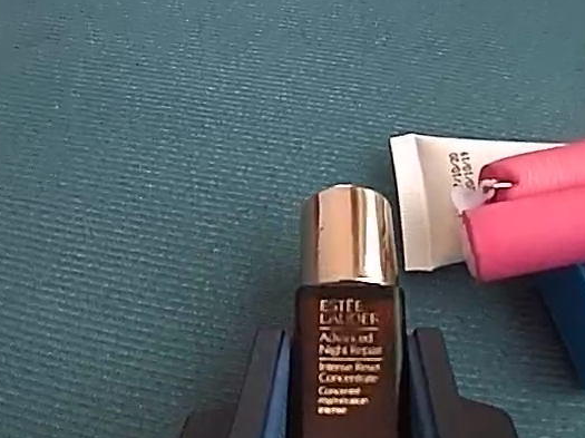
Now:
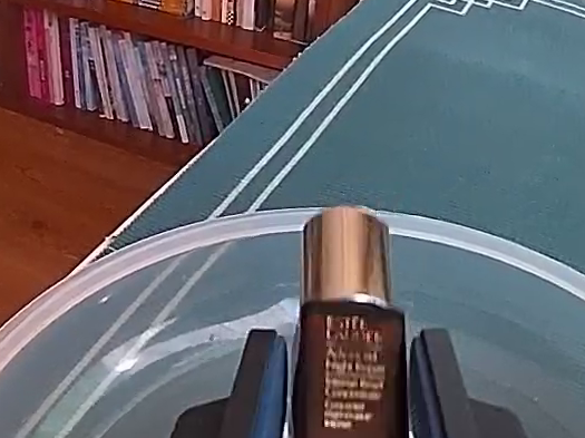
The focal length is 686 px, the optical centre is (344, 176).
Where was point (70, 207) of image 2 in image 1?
out of view
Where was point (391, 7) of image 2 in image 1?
out of view
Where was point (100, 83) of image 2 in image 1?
out of view
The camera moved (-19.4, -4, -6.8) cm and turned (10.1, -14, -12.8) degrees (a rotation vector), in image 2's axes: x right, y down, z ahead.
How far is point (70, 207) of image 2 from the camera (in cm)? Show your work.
Same point in image 1: out of view, so can't triangulate
Estimated depth ≈ 136.8 cm
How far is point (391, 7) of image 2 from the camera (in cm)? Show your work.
Same point in image 1: out of view, so can't triangulate
Estimated depth ≈ 46.1 cm
